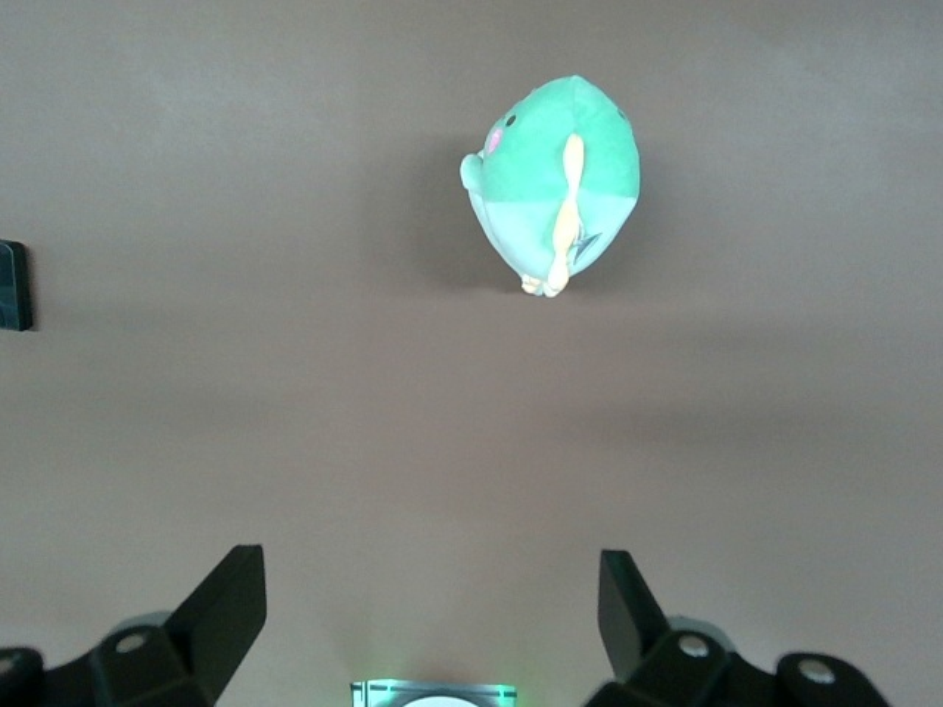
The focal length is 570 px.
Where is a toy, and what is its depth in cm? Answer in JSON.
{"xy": [551, 180], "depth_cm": 34.0}
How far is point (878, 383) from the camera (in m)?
0.554
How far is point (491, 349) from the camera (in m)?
0.554
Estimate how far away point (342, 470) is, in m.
0.593
